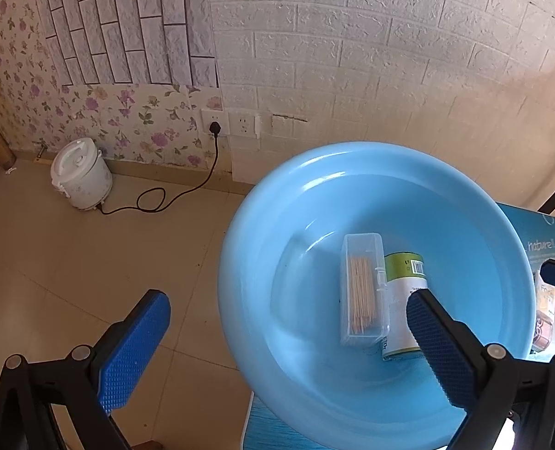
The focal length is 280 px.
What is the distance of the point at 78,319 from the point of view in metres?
0.790

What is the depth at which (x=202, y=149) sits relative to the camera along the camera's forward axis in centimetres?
94.8

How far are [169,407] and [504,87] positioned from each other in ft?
4.147

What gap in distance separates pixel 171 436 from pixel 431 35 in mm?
1248

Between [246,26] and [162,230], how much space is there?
28.54 inches

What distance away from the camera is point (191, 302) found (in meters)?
0.843

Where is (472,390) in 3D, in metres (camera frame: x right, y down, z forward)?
(0.052, 0.046, 0.053)

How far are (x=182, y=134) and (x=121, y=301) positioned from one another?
0.614 m

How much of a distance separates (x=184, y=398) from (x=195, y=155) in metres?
0.823

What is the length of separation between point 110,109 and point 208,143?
1.446 feet

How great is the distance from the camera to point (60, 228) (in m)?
0.966

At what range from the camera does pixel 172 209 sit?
100.8 cm

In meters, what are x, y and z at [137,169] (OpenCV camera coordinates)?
(-0.594, -0.229, 1.081)

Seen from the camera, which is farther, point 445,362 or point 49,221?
point 49,221

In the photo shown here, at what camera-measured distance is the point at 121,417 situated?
0.645 metres

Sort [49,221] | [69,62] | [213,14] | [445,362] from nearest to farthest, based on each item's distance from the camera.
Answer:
[445,362] < [213,14] < [69,62] < [49,221]

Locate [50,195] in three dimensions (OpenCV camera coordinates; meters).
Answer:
(-1.124, -0.126, 1.064)

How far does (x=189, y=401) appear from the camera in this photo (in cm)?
69.8

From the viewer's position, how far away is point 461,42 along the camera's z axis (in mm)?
424

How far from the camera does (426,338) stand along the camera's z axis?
8.5cm

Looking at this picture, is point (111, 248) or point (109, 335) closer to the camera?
point (109, 335)

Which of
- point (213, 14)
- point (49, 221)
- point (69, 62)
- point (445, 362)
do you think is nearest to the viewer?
point (445, 362)

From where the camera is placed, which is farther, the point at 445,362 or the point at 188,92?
the point at 188,92
